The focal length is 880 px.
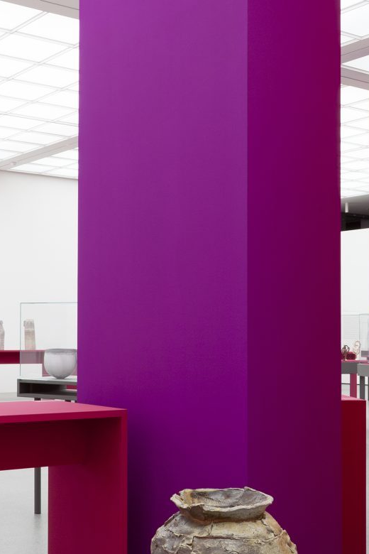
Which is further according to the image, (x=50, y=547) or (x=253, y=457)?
(x=50, y=547)

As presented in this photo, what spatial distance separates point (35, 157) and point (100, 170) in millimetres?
10037

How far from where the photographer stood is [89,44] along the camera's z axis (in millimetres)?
3283

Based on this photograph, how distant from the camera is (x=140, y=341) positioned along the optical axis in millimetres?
2981

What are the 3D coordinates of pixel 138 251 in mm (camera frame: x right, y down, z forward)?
(-159, -83, 2993)

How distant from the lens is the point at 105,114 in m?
3.17

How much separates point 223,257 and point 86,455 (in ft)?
2.89

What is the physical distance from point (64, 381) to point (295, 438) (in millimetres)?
1616

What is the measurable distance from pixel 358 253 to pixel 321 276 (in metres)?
13.6

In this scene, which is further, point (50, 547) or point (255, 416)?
point (50, 547)

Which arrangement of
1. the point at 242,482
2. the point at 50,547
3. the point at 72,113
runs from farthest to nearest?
the point at 72,113 > the point at 50,547 > the point at 242,482

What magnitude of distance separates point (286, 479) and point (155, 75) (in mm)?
1372

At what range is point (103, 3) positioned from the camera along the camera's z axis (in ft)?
10.6

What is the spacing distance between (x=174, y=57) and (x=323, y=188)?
64 cm

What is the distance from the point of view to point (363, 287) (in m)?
16.3

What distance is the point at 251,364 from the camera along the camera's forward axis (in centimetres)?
260

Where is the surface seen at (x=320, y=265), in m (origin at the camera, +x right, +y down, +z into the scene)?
(0.43, -0.03, 2.82)

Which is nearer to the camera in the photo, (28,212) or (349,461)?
(349,461)

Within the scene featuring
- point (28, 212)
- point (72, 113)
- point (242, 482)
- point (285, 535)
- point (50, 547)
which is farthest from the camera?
point (28, 212)

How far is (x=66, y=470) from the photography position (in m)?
3.11

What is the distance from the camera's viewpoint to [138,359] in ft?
9.79

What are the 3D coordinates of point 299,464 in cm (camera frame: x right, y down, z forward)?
(36, 58, 274)

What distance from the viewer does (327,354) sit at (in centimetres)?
285
